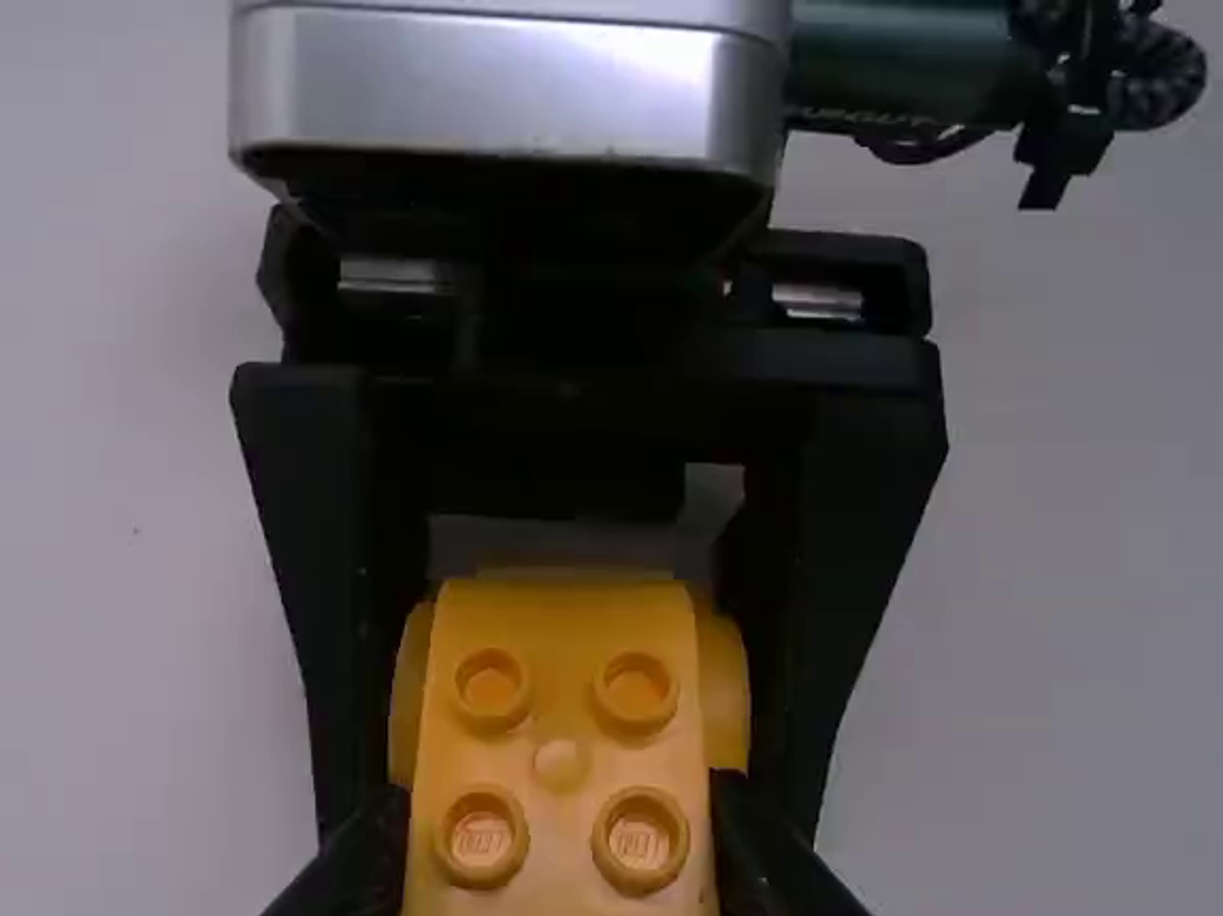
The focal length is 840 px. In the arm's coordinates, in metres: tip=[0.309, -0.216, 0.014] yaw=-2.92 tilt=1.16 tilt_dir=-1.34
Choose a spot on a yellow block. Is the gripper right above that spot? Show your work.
Yellow block: pixel (567, 712)
Going straight down, the gripper lands at: (563, 821)
Offset right in the picture ≈ 0.000 m
Offset up in the picture ≈ 0.009 m
Picture right, in the arm's axes = (cos(yaw), sin(yaw)) = (cos(-2.92), sin(-2.92)) = (-0.976, -0.220)
Picture up, in the arm's axes = (-sin(yaw), cos(yaw)) = (0.220, -0.976)
Move = offset right × picture right + offset up × picture up = 0.000 × (-0.976, -0.220) + 0.009 × (0.220, -0.976) = (0.002, -0.009) m
New position = tip + move = (0.309, -0.216) + (0.002, -0.009) = (0.311, -0.225) m
Distance to move = √(0.002² + (-0.009)²) = 0.009 m
Lined up (within 0.02 m)? 0.009 < 0.02, so yes
